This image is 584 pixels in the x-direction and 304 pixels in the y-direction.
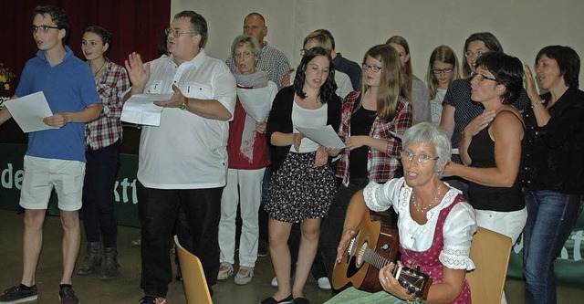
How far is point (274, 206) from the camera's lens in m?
4.16

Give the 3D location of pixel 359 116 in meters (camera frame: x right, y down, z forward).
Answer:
(0.39, -0.21, 4.03)

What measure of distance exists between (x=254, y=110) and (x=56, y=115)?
1.30 m

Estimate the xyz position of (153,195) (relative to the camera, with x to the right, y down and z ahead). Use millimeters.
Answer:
(-770, 244, 3896)

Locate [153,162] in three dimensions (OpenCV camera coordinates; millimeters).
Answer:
(-766, 56, 3873)

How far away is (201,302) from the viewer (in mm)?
2135

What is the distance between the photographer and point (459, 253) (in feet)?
8.12

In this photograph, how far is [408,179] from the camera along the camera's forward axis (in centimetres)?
268

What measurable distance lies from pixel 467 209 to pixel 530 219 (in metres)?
1.24

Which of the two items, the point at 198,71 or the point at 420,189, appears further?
the point at 198,71

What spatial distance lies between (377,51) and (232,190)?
1.53 metres

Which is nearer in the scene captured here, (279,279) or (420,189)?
(420,189)

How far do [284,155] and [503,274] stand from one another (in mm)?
1841

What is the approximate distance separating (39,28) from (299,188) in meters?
1.77

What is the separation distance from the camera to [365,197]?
3.09 meters

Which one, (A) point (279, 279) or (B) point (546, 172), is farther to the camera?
(A) point (279, 279)

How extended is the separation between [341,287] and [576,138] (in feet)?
5.03

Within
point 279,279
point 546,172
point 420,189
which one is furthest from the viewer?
point 279,279

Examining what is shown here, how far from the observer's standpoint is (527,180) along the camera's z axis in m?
3.56

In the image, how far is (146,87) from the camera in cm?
396

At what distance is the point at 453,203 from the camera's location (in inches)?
102

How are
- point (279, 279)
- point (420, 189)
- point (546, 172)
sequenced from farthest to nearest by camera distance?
point (279, 279) > point (546, 172) > point (420, 189)

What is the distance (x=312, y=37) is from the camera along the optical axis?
5133 mm
